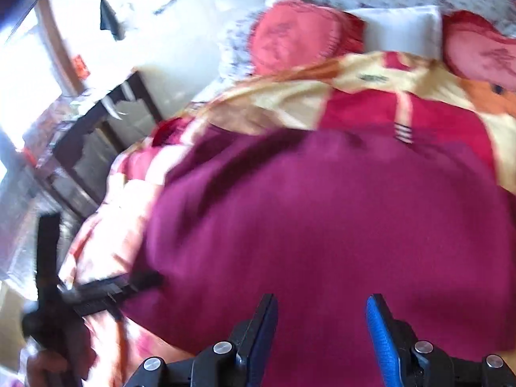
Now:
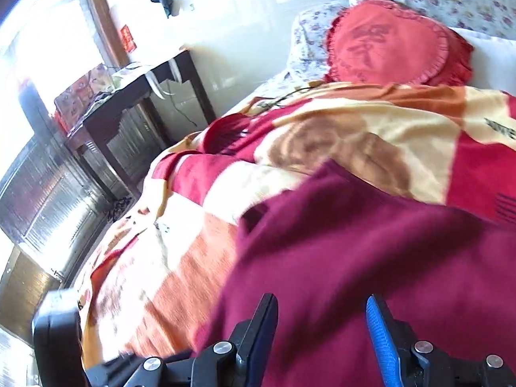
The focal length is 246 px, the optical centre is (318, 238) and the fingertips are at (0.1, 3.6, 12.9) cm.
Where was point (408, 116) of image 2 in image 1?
[286, 87]
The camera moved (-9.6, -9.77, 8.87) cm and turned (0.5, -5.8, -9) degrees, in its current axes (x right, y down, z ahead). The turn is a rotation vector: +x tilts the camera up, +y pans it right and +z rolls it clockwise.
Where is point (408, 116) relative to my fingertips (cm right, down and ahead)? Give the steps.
Same point in image 1: (286, 87)
Lens distortion: too large to triangulate
Depth by eye ≈ 27.5 cm
Right of the camera ≈ 11.7 cm
Down from the camera ≈ -15.8 cm
From the fingertips = (right, down, depth) − fingertips = (11.7, -15.8, 27.5) − (0.1, 3.6, 12.9) = (11.6, -19.4, 14.6) cm
Is that point where the fingertips would close? no
